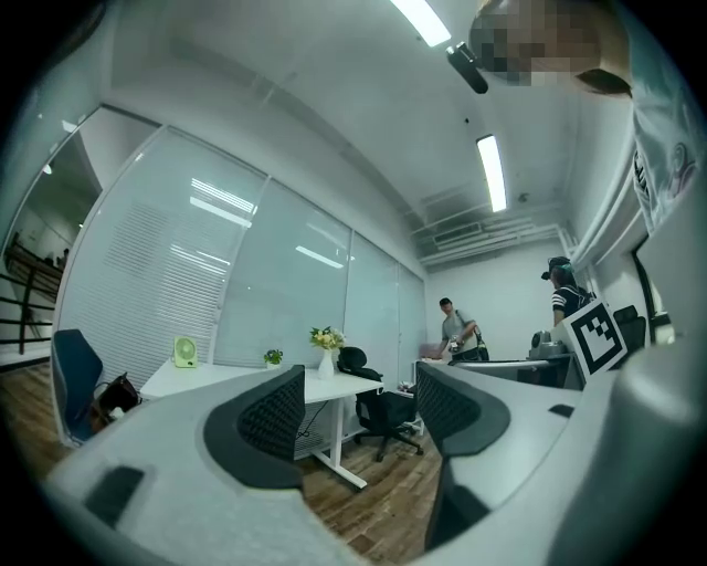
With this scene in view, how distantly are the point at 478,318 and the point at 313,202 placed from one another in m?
3.170

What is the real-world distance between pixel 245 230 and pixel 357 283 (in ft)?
4.000

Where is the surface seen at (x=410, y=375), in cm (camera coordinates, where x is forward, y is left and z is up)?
(241.4, -80.5, -148.8)

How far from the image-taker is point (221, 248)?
93.2 centimetres

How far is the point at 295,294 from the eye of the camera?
130.8cm

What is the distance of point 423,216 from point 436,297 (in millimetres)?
1660

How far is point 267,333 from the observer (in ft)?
3.562

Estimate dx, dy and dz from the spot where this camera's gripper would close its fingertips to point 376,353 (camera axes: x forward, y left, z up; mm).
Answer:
(1783, -184, -790)

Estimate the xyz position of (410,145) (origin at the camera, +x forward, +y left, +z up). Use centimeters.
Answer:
(176.2, -65.4, 179.0)

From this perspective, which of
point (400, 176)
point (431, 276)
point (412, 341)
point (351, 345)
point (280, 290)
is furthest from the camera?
point (431, 276)

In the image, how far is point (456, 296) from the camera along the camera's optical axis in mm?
3011

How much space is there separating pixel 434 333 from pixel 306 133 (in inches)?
151.98

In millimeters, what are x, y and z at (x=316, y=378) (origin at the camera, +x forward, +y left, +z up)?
(964, 279, -616)

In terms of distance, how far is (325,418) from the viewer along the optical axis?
100.5 centimetres

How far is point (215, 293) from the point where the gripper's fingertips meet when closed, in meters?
1.198

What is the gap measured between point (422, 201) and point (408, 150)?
98.5cm

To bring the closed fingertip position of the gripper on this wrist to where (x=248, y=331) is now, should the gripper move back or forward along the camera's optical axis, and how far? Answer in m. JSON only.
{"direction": "forward", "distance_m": 0.875}

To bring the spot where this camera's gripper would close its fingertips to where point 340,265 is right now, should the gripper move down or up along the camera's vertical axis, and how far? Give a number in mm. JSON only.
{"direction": "up", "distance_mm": 230}

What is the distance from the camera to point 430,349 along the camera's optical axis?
2795mm

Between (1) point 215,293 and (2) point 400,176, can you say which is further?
(2) point 400,176

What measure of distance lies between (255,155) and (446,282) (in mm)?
3650

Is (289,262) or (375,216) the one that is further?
(375,216)

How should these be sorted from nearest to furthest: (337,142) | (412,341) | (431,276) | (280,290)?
(280,290) → (337,142) → (412,341) → (431,276)

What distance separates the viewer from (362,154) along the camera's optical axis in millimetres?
1939

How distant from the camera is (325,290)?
1.541 m

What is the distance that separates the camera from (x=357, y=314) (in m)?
1.786

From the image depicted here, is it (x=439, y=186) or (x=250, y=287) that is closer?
(x=250, y=287)
